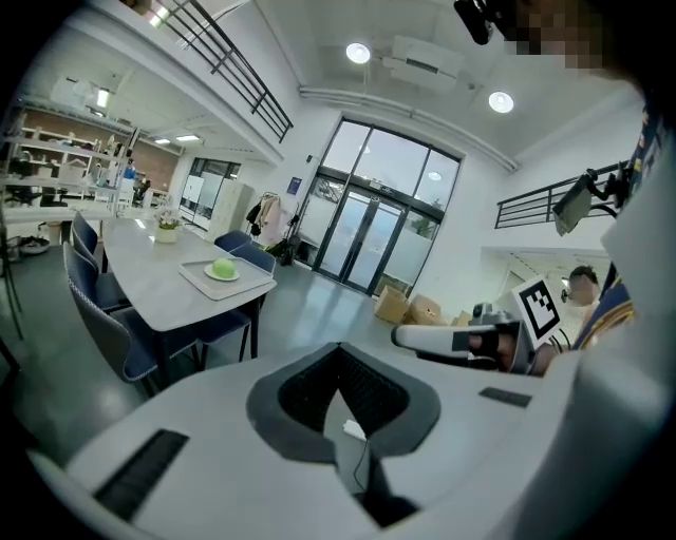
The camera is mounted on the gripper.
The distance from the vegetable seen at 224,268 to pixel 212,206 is 5.62 meters.
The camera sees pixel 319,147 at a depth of 3.70 meters.
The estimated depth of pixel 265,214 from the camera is 3.51 meters.
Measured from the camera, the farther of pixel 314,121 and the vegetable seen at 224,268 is pixel 314,121.
